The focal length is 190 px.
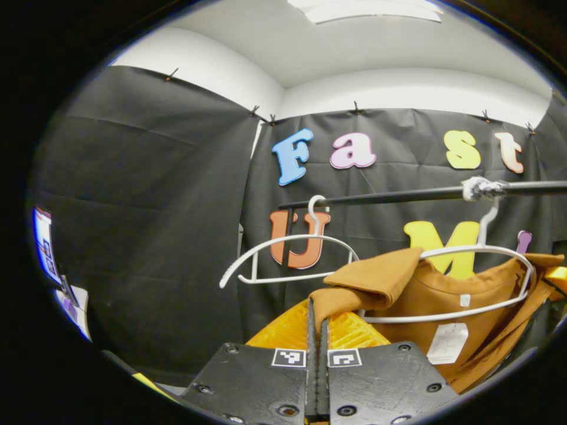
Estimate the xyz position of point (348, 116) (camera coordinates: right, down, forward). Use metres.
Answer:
(0.327, -0.600, 0.861)

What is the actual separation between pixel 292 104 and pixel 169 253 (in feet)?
6.098

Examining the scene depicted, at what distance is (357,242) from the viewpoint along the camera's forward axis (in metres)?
0.709

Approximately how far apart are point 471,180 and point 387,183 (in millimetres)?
610

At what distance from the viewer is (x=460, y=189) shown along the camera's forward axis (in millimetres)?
141

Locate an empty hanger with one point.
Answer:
(254, 250)

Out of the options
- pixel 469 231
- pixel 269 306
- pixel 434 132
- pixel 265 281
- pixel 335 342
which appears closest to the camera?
pixel 335 342

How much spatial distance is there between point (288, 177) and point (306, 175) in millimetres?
93

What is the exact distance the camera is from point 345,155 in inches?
32.07

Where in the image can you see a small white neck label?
(465, 300)

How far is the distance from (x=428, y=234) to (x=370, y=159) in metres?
0.444

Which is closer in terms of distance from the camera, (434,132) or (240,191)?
(434,132)

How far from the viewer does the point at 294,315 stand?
10.8 centimetres

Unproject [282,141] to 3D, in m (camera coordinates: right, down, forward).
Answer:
(-0.019, -0.460, 1.014)

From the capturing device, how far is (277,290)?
0.851 meters

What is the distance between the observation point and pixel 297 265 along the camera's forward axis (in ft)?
2.693

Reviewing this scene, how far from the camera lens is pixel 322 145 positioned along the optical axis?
89.4 cm

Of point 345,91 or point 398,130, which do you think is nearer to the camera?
point 398,130

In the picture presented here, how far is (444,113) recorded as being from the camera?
574mm
